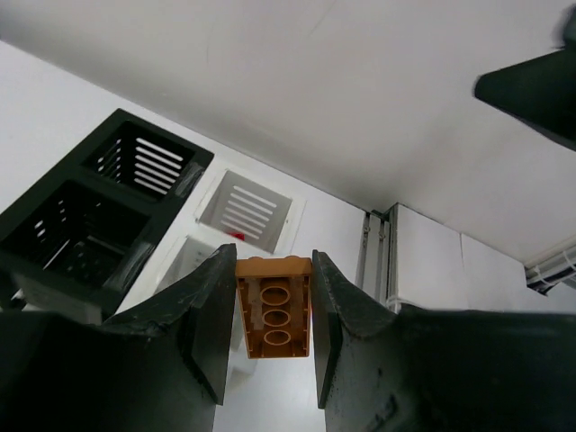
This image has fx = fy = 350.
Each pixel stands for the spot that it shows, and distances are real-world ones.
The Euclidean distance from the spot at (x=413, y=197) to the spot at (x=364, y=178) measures 3.6 in.
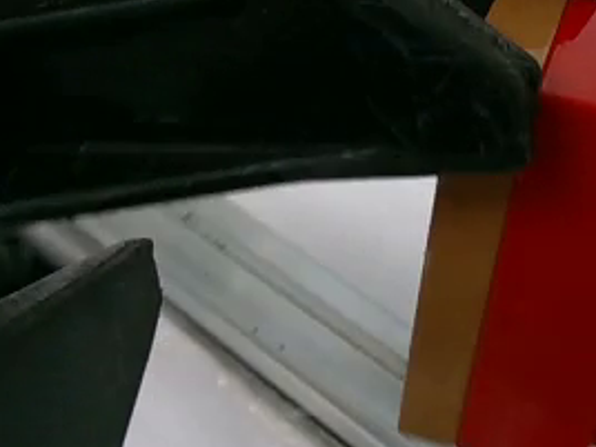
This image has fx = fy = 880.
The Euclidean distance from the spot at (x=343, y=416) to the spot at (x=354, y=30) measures 13.2 in.
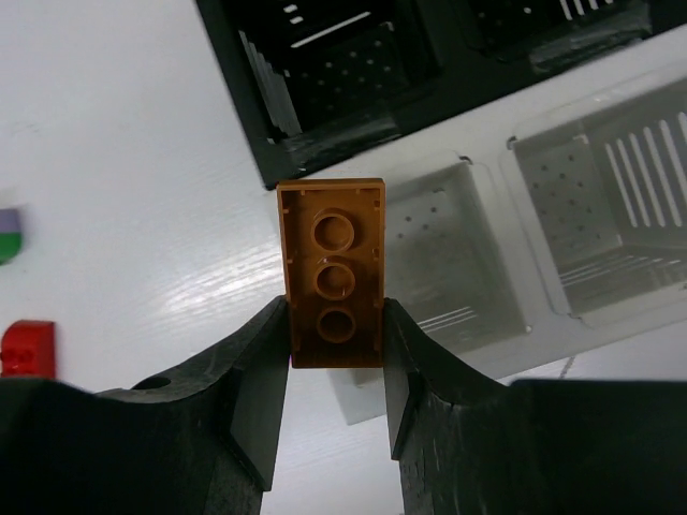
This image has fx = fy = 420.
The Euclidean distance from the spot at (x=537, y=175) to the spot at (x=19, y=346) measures 15.8 in.
